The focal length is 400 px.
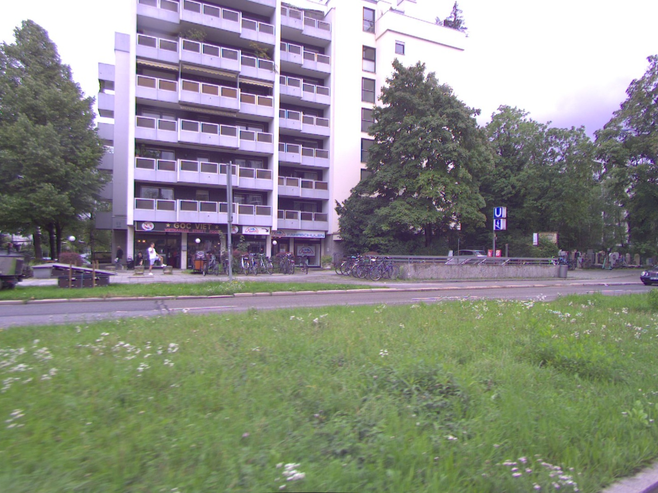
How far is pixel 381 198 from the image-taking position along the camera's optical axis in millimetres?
31380

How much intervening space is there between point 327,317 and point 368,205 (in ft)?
80.2

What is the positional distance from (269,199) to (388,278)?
15.5 m

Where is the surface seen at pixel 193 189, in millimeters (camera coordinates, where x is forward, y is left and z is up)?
(31256, 10558, 4298)

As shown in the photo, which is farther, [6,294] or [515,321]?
[6,294]

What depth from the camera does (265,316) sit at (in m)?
7.01

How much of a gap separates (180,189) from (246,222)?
220 inches

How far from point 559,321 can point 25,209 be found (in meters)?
30.0

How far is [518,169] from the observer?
45848mm

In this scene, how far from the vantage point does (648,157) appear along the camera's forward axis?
3536cm

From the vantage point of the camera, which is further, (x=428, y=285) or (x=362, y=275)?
(x=362, y=275)

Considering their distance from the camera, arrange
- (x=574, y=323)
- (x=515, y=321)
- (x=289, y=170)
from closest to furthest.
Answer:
(x=515, y=321)
(x=574, y=323)
(x=289, y=170)

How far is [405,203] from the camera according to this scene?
28.5 m

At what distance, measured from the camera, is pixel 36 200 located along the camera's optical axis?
80.8 ft

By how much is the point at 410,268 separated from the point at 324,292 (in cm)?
651

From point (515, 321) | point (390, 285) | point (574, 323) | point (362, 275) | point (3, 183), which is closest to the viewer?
point (515, 321)

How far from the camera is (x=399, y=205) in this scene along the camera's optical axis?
28248mm

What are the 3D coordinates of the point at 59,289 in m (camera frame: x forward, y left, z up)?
(12.33, 8.44, -1.28)

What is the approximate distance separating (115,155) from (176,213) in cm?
1568

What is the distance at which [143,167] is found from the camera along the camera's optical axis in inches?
1114

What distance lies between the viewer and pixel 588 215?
52.3 m

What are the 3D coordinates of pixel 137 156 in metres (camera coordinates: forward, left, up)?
(28.18, 13.57, 6.15)

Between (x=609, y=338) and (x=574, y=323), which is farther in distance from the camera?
(x=574, y=323)
